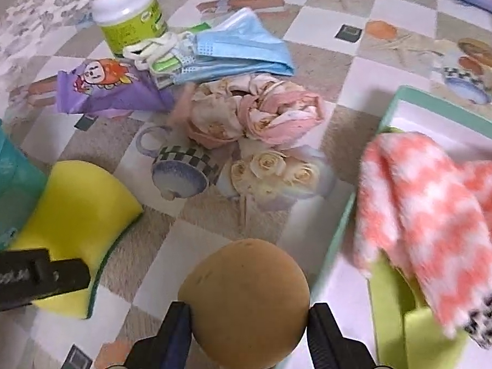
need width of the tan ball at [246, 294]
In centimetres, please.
4.7 cm
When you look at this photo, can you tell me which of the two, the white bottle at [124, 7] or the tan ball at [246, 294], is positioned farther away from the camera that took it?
the white bottle
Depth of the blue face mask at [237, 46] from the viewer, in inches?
8.6 in
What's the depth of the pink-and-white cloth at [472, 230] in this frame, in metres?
0.128 m
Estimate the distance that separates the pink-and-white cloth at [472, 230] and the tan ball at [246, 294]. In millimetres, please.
106 mm
